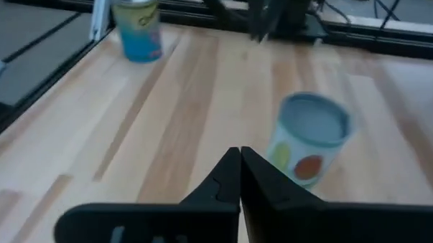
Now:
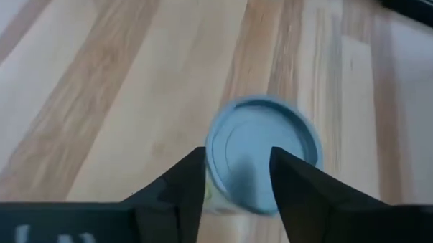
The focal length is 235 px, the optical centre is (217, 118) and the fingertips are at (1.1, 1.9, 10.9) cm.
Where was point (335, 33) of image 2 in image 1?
[340, 73]
